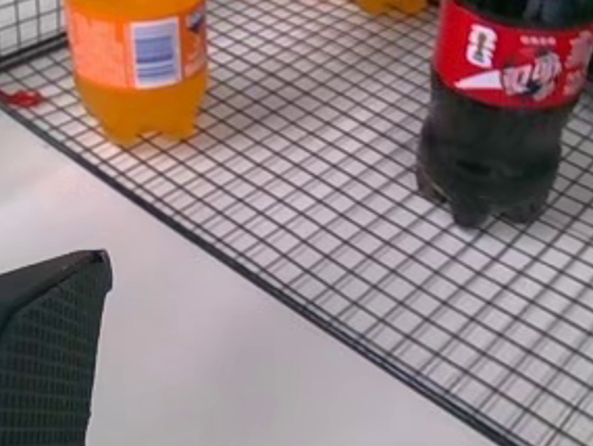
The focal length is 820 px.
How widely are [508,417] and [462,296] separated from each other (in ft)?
0.190

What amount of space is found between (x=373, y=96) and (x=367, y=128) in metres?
0.029

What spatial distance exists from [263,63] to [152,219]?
0.138m

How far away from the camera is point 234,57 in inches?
17.84

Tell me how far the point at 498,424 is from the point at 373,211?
4.57 inches

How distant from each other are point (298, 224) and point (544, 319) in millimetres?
108

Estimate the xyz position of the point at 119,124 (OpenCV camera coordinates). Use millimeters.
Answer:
(-80, -45, 375)

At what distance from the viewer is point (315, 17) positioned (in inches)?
19.26

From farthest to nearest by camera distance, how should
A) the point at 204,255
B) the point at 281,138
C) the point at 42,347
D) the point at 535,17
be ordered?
the point at 281,138
the point at 204,255
the point at 535,17
the point at 42,347

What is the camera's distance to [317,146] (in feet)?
1.299

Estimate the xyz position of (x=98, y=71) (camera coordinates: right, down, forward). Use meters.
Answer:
(-0.085, -0.066, 0.359)

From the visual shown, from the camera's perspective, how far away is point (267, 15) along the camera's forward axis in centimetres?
48.9

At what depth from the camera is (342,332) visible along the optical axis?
1.009 feet

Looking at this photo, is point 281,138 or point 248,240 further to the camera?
point 281,138

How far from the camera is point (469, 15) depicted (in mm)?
298

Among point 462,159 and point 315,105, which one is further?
point 315,105

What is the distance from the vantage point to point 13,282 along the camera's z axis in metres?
0.083

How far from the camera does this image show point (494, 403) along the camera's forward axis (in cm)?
28.6

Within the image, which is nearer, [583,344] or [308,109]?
[583,344]

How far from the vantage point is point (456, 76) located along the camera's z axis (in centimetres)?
31.1

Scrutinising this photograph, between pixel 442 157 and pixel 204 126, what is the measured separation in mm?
125

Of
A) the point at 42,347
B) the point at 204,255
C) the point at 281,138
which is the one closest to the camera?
the point at 42,347

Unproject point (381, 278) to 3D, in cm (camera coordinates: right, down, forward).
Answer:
(3.5, 2.2, 33.0)
